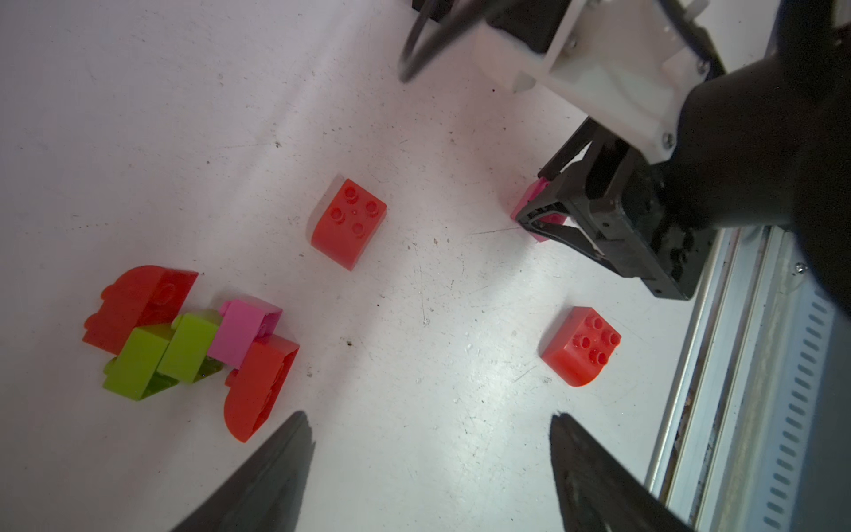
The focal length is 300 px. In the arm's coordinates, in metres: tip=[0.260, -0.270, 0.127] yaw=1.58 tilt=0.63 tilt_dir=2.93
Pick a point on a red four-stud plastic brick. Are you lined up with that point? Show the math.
Red four-stud plastic brick: pixel (577, 353)
Spot straight below the gripper: (400, 365)
Error right in the picture ≈ 0.123 m
Error up in the picture ≈ 0.007 m
Picture right, in the arm's axes = (cos(yaw), sin(yaw)) = (cos(1.58), sin(1.58)) = (-0.009, 1.000)
Picture up, in the arm's axes = (-sin(yaw), cos(yaw)) = (-1.000, -0.009)
Move = error right × picture right + error up × picture up = 0.123 × (-0.009, 1.000) + 0.007 × (-1.000, -0.009) = (-0.008, 0.123) m
Target = tip + move = (0.260, -0.270) + (-0.008, 0.123) = (0.252, -0.147) m
Distance to move = √((-0.008)² + 0.123²) = 0.123 m
Lined up (within 0.02 m)? 0.123 ≥ 0.02, so no
